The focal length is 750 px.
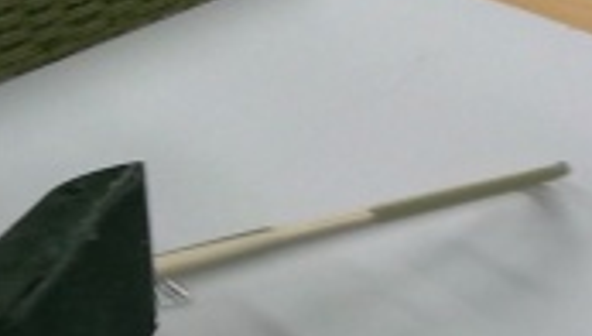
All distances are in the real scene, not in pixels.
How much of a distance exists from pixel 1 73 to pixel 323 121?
0.677 ft

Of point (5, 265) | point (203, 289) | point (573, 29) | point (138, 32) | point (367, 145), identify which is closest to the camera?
point (5, 265)

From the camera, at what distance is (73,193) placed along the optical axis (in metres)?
0.091

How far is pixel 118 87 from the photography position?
45.8cm

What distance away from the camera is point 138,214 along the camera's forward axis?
95mm

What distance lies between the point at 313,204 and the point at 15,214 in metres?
0.142

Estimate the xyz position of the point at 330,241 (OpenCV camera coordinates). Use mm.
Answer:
(16, 33, 331)

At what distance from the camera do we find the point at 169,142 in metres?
0.406

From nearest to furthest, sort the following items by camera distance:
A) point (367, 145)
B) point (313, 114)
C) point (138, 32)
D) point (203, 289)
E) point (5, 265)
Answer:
1. point (5, 265)
2. point (203, 289)
3. point (367, 145)
4. point (313, 114)
5. point (138, 32)

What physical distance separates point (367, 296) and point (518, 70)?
0.200m

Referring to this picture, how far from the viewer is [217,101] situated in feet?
1.430

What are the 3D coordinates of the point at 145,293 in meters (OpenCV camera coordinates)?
(-0.019, 0.016, 0.096)

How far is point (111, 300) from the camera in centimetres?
8.5

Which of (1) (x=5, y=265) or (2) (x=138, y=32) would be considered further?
(2) (x=138, y=32)

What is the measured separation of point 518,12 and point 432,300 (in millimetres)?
270

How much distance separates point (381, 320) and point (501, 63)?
213mm

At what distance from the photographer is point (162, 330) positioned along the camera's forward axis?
0.300 metres

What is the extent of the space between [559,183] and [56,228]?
0.304m

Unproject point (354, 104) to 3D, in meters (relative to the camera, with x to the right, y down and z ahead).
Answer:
(0.034, -0.036, 0.418)

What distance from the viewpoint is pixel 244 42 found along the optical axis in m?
0.490

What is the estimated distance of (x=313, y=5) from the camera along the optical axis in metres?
0.530

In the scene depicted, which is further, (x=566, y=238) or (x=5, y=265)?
(x=566, y=238)
